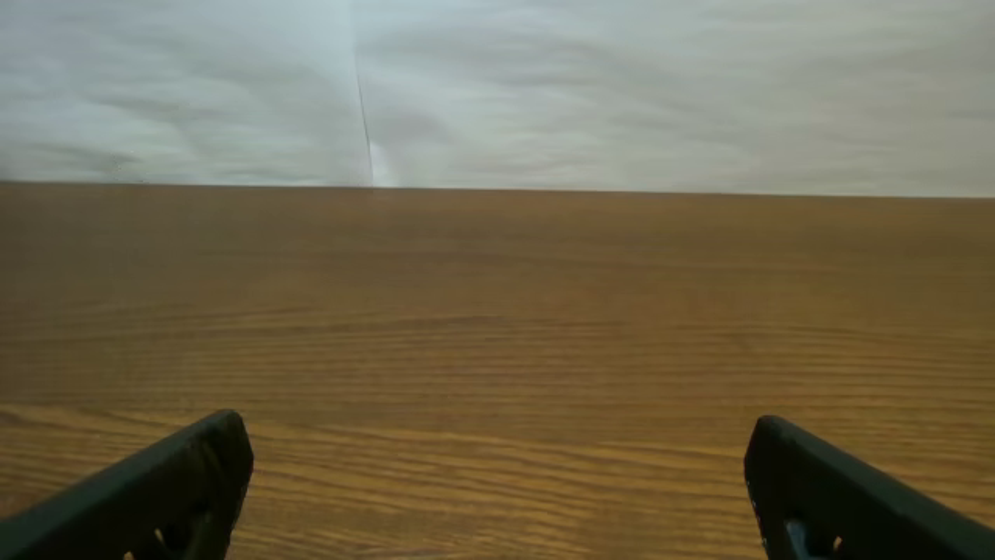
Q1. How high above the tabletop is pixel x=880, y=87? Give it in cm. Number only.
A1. 12.0

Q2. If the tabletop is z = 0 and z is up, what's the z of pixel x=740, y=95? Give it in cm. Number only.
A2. 11.1

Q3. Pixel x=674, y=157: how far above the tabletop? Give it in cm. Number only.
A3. 4.1

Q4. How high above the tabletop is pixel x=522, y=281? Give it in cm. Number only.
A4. 0.0

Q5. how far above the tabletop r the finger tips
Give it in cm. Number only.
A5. 17.1

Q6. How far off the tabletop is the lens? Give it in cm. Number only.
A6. 24.9

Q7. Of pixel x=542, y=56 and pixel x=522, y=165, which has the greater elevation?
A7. pixel x=542, y=56

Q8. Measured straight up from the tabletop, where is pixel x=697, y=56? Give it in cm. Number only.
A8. 15.0

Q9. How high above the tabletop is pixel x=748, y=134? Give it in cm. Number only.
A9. 6.9

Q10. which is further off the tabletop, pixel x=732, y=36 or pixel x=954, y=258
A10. pixel x=732, y=36

